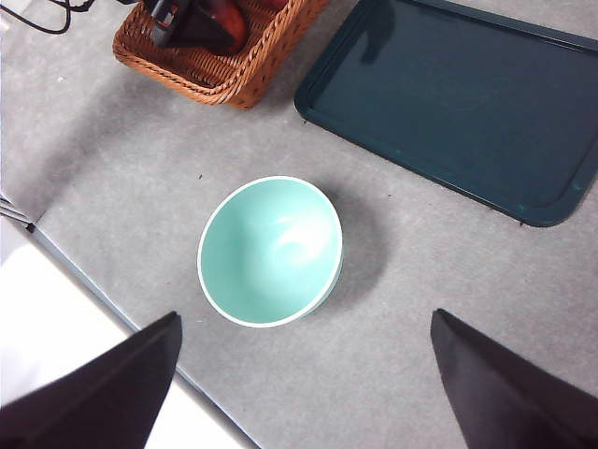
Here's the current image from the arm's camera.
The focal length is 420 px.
Prompt: how far is it the teal bowl at pixel (272, 251) to the dark tray at pixel (457, 104)
Response: ~8.1 in

Prompt: From this vantage point, how far off is the teal bowl at pixel (272, 251)?
Response: 14.9 in, roughly.

Prompt: What's the depth to the spot at (462, 197)?
Response: The depth is 13.5 in.

Prompt: What's the as-the-crow-flies distance from the spot at (424, 45) to the spot at (293, 152)?
Response: I'd say 6.2 in.

Prompt: Could you estimate how far the dark tray at pixel (457, 104) is from the camera?
Response: Its depth is about 14.4 in.

Prompt: Could you estimate how far the spot at (293, 152) is from the camera?
Response: Estimated at 16.2 in.

Prompt: Can you tell me which is farther away, the spot at (173, 354) or the spot at (177, 168)?
Response: It's the spot at (177, 168).

